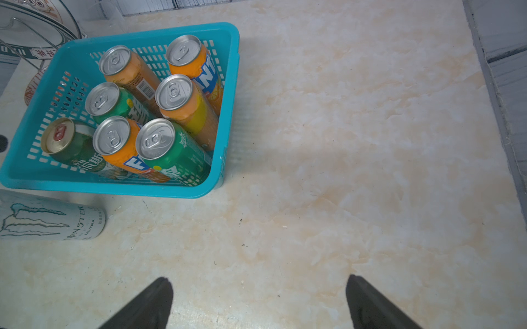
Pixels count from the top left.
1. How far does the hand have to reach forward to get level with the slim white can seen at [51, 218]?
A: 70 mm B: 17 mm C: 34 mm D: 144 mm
D
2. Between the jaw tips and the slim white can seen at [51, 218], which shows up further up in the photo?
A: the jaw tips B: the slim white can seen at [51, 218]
B
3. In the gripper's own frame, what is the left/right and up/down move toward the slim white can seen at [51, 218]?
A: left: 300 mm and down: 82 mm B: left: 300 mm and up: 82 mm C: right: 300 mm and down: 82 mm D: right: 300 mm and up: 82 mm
A
